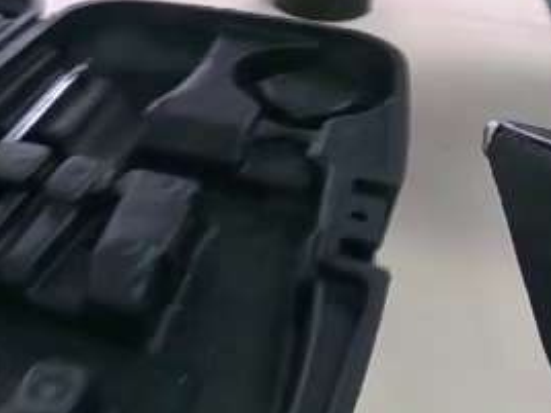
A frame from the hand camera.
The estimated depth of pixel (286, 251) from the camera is 22.5 cm.
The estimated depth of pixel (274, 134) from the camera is 26.1 cm.
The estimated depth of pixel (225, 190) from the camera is 24.6 cm.
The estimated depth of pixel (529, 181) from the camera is 9.9 cm.
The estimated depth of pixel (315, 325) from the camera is 18.7 cm.
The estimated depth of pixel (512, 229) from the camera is 10.3 cm.
